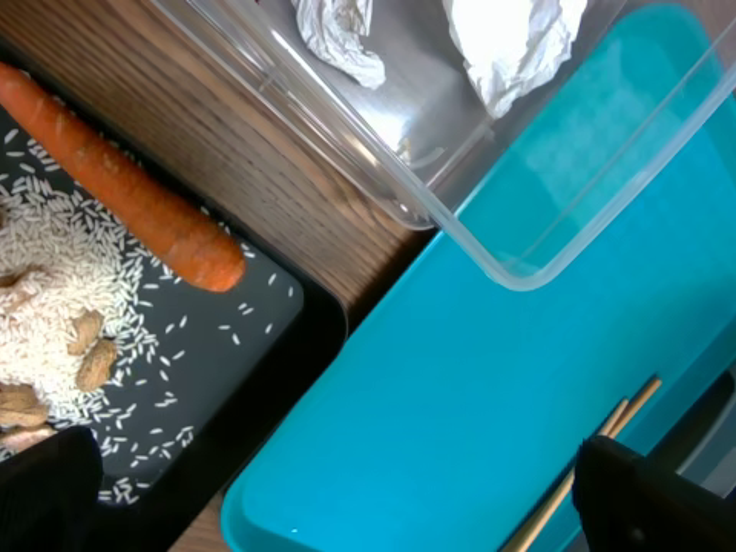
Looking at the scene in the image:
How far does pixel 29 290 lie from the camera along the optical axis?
207 mm

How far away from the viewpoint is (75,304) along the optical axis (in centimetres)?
21.9

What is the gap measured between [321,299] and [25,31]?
0.175 meters

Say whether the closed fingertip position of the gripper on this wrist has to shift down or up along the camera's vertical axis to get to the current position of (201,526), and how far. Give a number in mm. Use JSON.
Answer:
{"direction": "down", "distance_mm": 119}

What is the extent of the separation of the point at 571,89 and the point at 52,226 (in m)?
0.276

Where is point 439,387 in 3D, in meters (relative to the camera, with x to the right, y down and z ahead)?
(0.046, 0.073, 0.329)

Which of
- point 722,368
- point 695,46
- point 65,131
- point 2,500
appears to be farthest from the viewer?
point 722,368

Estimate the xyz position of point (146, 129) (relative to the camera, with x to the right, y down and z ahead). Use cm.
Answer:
(-9.8, -6.5, 21.4)

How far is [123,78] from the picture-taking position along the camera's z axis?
0.204m

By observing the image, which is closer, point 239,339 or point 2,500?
point 2,500

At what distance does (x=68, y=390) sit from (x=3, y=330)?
0.136 feet

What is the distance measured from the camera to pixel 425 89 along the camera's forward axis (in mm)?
255

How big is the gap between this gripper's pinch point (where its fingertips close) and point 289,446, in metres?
0.221

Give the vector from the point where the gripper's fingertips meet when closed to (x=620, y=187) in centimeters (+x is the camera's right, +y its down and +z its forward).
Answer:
(10.2, -6.7, 9.9)

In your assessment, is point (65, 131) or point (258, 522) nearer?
point (65, 131)

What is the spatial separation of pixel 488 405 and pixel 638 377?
5.60 inches

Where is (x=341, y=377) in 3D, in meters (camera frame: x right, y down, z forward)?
(-0.016, 0.061, 0.297)

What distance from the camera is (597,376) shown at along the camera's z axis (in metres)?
0.386

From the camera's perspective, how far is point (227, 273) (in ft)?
0.715

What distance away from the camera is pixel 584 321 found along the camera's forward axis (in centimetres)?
36.0

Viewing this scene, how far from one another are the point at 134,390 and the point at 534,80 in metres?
0.251

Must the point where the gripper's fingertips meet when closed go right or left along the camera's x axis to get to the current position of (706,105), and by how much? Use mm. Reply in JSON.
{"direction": "right", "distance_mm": 133}

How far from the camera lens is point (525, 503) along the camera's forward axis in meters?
0.408

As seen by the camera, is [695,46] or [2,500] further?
[695,46]

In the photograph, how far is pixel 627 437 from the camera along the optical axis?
428 mm

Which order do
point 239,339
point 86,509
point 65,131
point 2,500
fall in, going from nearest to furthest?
point 2,500
point 86,509
point 65,131
point 239,339

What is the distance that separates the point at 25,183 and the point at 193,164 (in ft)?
0.228
